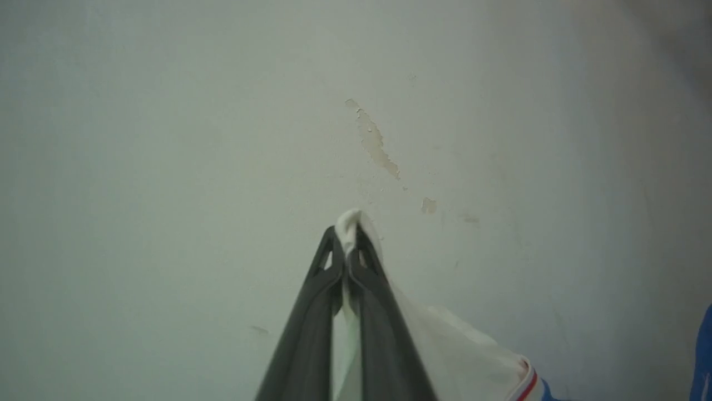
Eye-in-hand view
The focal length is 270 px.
Q: Work out how far the pale painted wall @ <166, 140> is from the camera's viewpoint. Round it. Don't use digits.
A: thirty-one centimetres
Q: dist pixel <390, 156> to the pale painted wall @ <166, 140>? Round it. Don't use digits.
A: twenty-six centimetres
Q: distance pixel <586, 255> and pixel <531, 161>
Round it. Don't use digits.
A: fourteen centimetres
Q: camera to pixel <437, 157> distance pls
Round it. Don't use digits.
A: thirty-three centimetres
Q: At what distance from the camera does pixel <602, 344> appear? Round it. Don't use digits.
A: thirty-two centimetres
Q: Using depth, how far is pixel <437, 157> from pixel <218, 48>? Round it. Don't use digits.
A: twenty-nine centimetres
Q: Between pixel <188, 302> and pixel <602, 344>, what's the distance? Round it. Don't use digits.
A: forty-nine centimetres
Q: At what distance from the camera does pixel <188, 302> appear? Round it. Don't use digits.
A: twenty-nine centimetres
